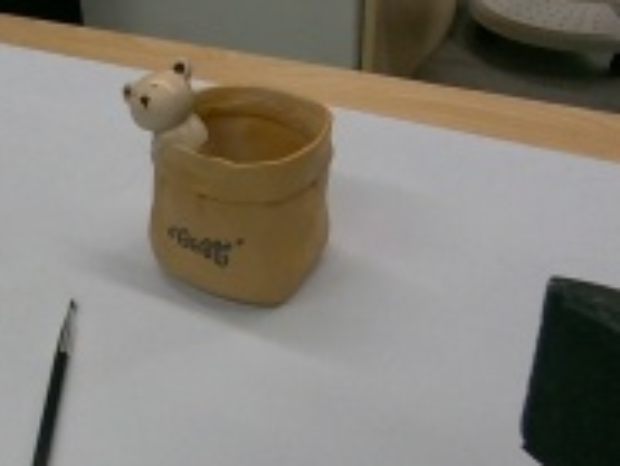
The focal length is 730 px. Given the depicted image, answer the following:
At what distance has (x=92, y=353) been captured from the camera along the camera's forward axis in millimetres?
306

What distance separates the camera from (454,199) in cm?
40.6

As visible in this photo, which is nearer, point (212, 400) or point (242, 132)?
point (212, 400)

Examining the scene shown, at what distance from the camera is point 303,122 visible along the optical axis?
33.4 centimetres

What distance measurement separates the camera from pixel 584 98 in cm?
183.9

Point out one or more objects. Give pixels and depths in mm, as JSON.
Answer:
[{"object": "pot", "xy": [239, 192], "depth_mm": 295}, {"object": "thin brush", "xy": [38, 450], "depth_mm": 259}]

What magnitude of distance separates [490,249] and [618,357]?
286 millimetres

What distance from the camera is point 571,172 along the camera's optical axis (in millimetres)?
426

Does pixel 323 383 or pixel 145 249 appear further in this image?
pixel 145 249

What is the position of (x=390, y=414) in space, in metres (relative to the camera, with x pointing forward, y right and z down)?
(0.287, 0.029, 0.069)

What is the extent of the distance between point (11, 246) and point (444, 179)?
237 millimetres

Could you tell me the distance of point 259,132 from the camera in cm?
35.0

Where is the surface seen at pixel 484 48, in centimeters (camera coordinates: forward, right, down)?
(207.3, 43.9, -48.1)

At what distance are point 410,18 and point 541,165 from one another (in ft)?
4.785

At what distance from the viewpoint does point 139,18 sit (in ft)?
5.931

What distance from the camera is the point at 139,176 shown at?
1.395 feet

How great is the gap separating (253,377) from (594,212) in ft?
0.655

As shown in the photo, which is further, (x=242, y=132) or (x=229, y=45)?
(x=229, y=45)
